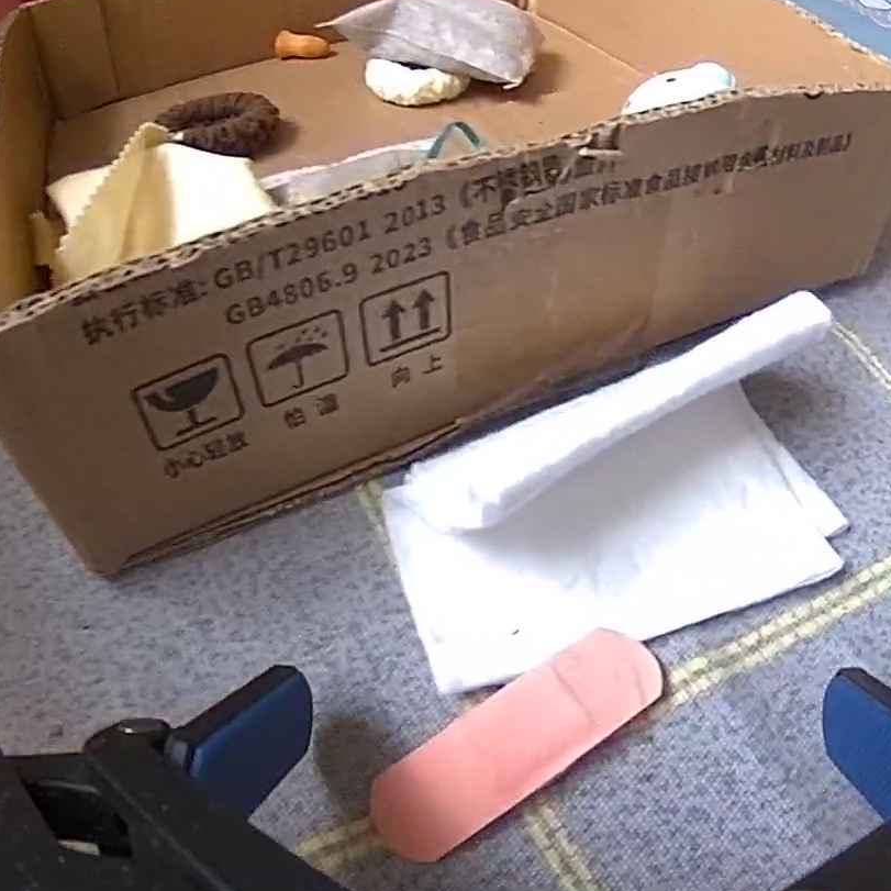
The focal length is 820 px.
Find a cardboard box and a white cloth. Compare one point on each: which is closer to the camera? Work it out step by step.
Cardboard box: at (189, 391), depth ~ 14.6 cm
White cloth: at (671, 520), depth ~ 18.7 cm
Comparison: 14.6 < 18.7
Answer: cardboard box
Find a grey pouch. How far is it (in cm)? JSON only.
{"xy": [452, 29], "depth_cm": 27.0}
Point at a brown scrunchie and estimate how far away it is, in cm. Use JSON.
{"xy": [237, 123], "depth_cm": 24.5}
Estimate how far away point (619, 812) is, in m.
0.152
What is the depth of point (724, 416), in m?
0.209
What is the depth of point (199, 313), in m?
0.134
